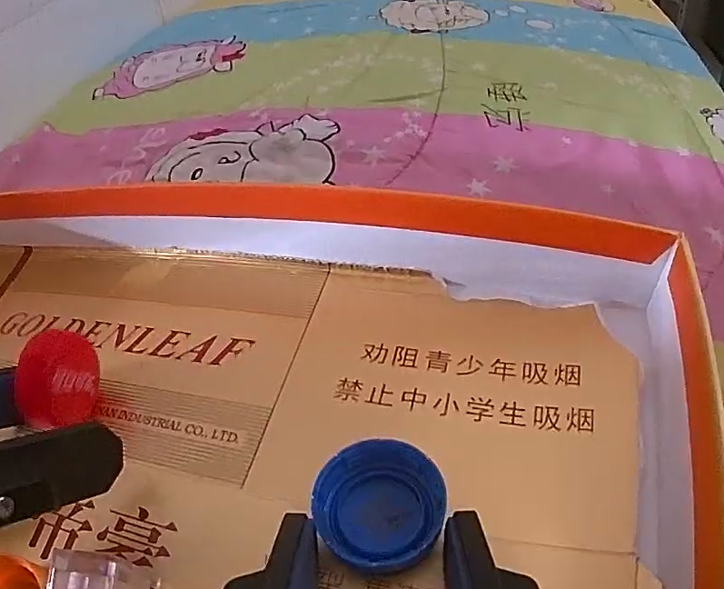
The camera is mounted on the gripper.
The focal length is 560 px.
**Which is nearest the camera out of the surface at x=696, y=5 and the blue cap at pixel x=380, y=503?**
The blue cap at pixel x=380, y=503.

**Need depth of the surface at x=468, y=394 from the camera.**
150 mm.

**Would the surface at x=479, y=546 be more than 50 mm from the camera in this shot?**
Yes.

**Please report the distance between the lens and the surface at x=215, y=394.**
158 mm.

